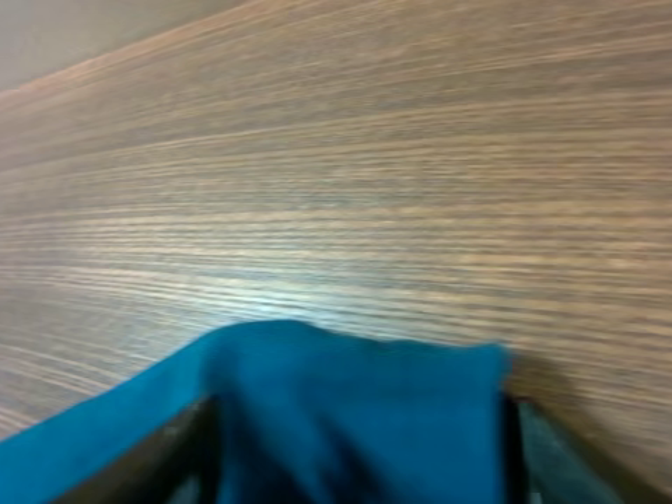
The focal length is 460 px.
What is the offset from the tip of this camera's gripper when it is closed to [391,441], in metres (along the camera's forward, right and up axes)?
(0.009, 0.005, -0.009)

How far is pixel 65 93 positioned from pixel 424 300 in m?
0.333

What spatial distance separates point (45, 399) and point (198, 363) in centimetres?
9.2

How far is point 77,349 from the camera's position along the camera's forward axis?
19.4 centimetres

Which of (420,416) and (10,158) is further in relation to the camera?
(10,158)

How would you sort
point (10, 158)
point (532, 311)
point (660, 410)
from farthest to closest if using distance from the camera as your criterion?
point (10, 158), point (532, 311), point (660, 410)

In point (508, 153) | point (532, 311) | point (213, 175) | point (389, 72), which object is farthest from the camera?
point (213, 175)

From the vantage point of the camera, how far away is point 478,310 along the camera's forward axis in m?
0.113

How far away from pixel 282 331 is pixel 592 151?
101 mm

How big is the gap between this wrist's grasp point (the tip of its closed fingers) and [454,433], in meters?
0.019

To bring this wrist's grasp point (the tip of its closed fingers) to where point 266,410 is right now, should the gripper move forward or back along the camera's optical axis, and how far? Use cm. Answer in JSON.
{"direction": "forward", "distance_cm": 2.9}

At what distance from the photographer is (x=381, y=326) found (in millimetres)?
126

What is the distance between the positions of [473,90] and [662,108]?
5.5cm

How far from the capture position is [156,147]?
235mm

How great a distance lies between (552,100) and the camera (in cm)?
12.8

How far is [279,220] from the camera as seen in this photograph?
16.5 cm

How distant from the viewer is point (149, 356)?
0.170m

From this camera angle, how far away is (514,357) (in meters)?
0.104

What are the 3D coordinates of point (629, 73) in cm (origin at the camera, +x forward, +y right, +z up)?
(11.9, 8.2, 5.0)

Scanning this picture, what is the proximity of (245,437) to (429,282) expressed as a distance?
65 mm

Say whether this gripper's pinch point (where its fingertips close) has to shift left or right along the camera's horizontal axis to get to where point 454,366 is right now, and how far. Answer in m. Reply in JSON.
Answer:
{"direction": "right", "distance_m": 0.020}

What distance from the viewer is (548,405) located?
96 millimetres

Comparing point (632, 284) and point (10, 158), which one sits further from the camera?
point (10, 158)

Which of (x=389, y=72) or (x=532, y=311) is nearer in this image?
(x=532, y=311)

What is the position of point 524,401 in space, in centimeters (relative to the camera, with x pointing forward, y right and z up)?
(9.0, 3.8, -3.0)

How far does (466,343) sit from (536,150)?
5.8 cm

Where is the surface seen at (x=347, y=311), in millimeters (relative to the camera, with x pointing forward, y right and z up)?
(133, 4, -17)
